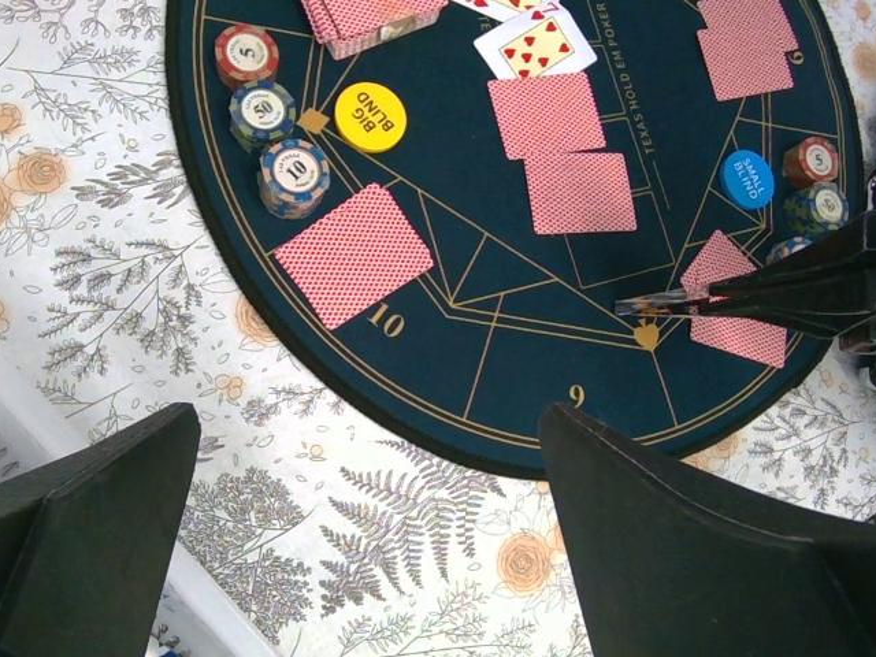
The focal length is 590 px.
> I'm wondering whether the yellow disc at 367,108 is less wide than 8 cm. (Y/N)
Y
> Is the blue disc at 746,174 more than 2 cm wide, edge to edge? (Y/N)
Y
> To pick up the card at 355,256, how wide is it across, in cm? Digits only.
8.8
> Now find how far the card at 355,256 is from the blue disc at 746,174. Measure in cm. Digits only.
34.1
